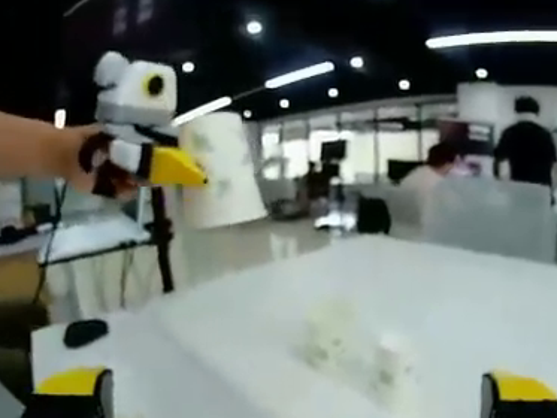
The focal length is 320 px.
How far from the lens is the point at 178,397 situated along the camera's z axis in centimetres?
34.8

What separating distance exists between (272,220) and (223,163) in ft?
19.752

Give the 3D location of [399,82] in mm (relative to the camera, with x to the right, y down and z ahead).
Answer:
(2007, -2178, 4800)

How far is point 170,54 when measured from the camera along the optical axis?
0.606m

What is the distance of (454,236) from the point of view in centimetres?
102.7

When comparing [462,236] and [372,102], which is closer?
[462,236]

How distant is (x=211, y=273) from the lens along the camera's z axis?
3.524 m

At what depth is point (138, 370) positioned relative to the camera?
1.322 feet

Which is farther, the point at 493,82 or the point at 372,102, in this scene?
the point at 372,102

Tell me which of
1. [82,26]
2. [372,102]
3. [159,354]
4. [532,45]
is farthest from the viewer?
[372,102]

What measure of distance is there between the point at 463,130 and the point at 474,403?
9.607 feet

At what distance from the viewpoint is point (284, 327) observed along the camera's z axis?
1.791 ft

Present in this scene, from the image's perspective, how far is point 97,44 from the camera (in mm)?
678

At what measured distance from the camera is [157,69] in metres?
0.277

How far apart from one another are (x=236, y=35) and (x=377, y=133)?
3.261 meters

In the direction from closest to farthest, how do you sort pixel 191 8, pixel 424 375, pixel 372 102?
pixel 424 375 < pixel 191 8 < pixel 372 102

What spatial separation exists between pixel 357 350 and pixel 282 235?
471.3cm

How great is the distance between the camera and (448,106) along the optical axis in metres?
5.001

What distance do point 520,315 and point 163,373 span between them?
0.668 m

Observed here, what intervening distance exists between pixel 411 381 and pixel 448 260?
0.691 metres

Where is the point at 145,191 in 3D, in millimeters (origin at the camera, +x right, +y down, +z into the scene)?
(-294, -42, 659)

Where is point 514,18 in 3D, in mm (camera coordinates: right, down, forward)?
(2451, -2130, 2211)

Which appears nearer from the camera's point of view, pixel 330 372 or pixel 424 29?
pixel 330 372
